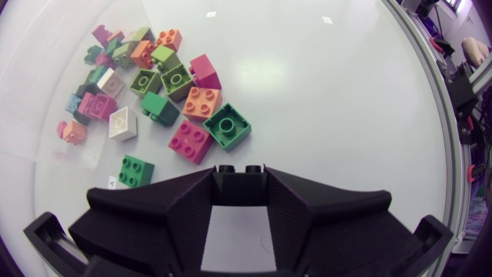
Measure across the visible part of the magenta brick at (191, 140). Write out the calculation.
Actual size ~ 3.0 cm
Edges: (182, 156), (200, 128)
Size in the image = sqrt((200 - 182)**2 + (156 - 128)**2) = 33 px
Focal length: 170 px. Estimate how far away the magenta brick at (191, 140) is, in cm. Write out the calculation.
Depth = focal length * actual size / size in the image = 170 * 3.0 / 33 = 15.5 cm
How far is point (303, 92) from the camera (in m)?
0.182
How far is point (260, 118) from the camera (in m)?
0.177
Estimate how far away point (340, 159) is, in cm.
15.3
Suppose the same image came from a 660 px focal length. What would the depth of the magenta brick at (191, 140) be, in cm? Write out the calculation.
Depth = focal length * actual size / size in the image = 660 * 3.0 / 33 = 60.0 cm
